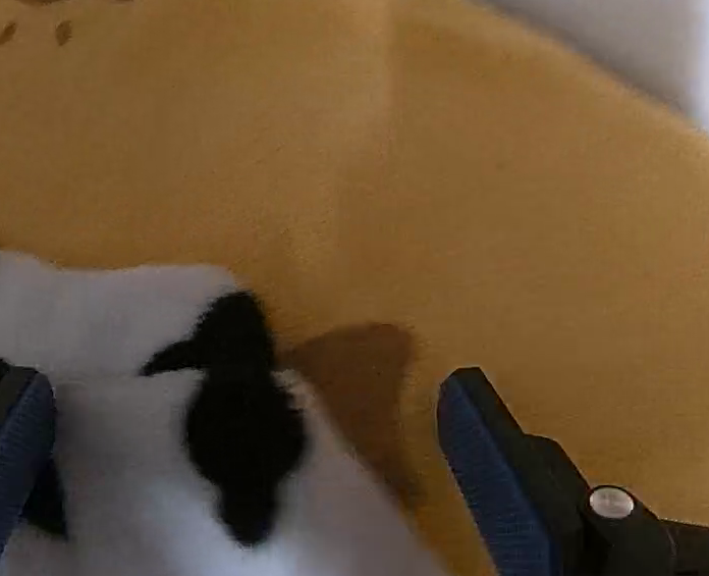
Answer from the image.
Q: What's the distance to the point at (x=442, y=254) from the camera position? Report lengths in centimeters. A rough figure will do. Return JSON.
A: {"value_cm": 14}
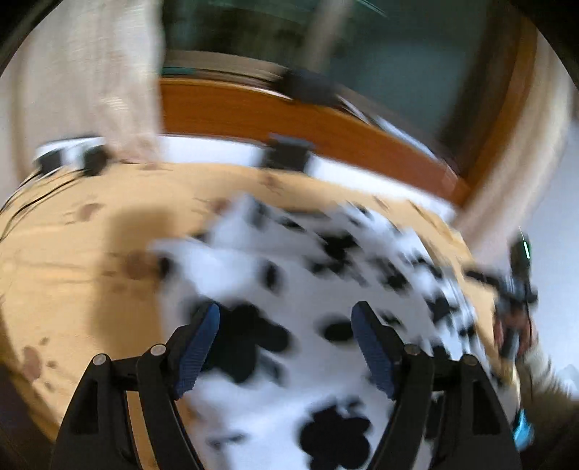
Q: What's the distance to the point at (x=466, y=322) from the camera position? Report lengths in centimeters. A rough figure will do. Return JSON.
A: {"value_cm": 31}
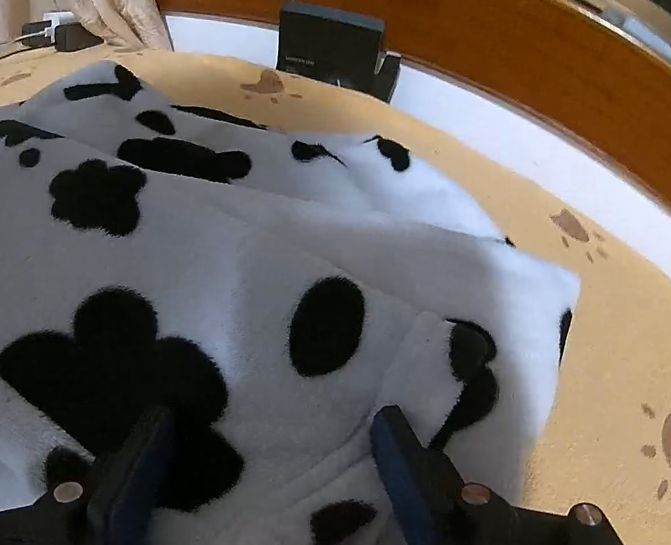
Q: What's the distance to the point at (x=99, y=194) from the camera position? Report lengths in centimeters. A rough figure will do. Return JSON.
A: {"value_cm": 14}
